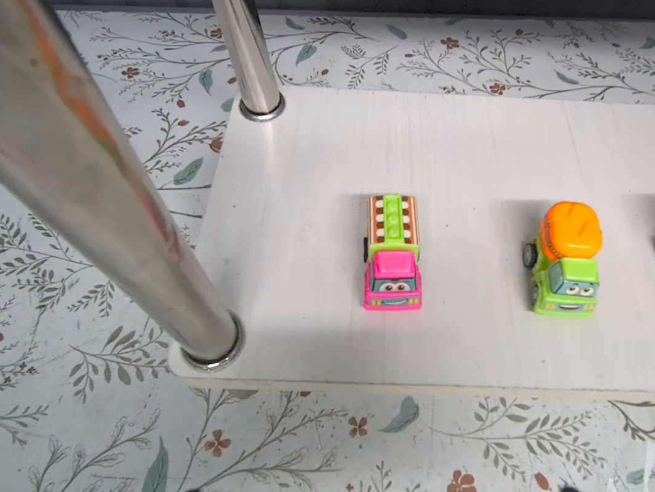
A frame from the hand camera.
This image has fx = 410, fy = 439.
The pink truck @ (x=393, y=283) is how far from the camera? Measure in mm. Approximately 200 millimetres.
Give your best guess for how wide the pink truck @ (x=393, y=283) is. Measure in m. Approximately 0.026 metres.
